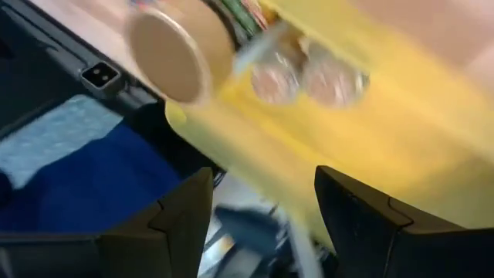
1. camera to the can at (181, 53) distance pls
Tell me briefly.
Somewhere near 121 millimetres.
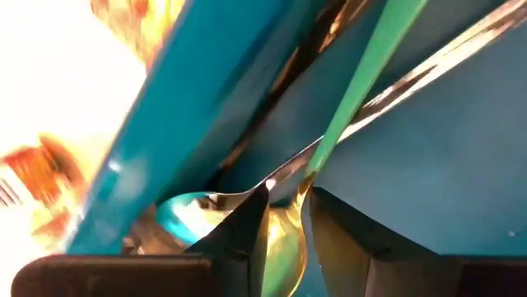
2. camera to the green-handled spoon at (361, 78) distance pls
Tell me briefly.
Somewhere near 102 millimetres.
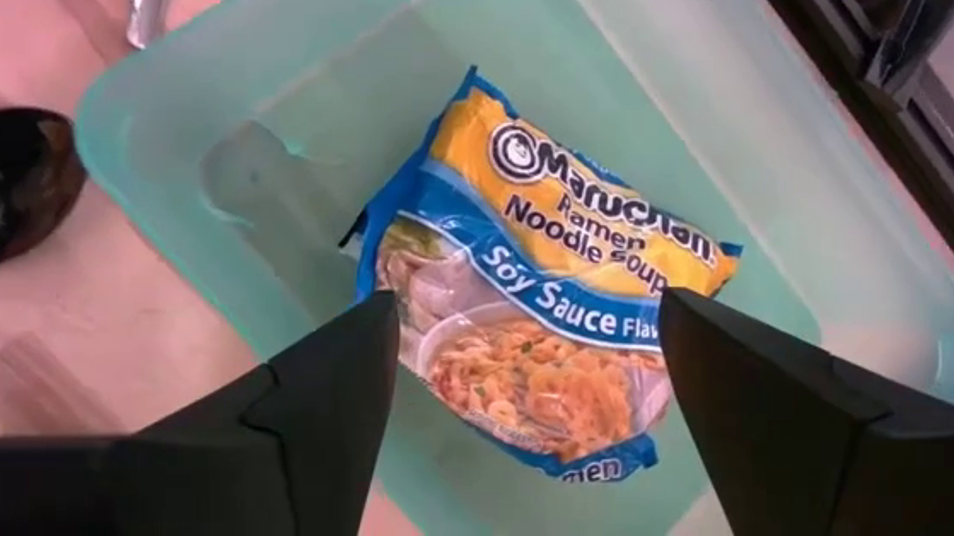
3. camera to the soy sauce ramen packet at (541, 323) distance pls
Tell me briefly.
Somewhere near 181 millimetres.
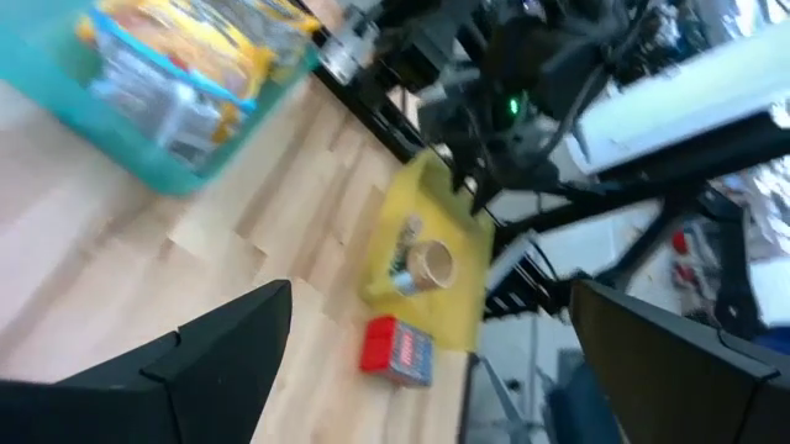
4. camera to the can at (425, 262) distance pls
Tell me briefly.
Somewhere near 443 millimetres.
